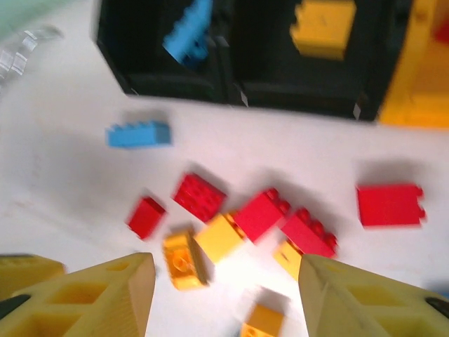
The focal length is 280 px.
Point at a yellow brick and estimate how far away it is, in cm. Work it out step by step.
Pixel: (323, 26)
Endpoints: (296, 23), (350, 31)
Size in the image = √((350 − 296)² + (31 − 23)²) = 55 px
Physical size ≈ 4.1 cm
Distance from the camera = focal length × physical size ÷ size in the image = 280 × 4.1 ÷ 55 = 20.9 cm
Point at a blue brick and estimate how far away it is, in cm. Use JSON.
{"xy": [188, 31], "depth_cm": 25.9}
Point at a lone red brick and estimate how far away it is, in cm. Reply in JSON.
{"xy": [390, 203], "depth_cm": 20.5}
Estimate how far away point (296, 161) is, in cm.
26.0
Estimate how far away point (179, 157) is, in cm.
30.5
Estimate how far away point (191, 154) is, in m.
0.30
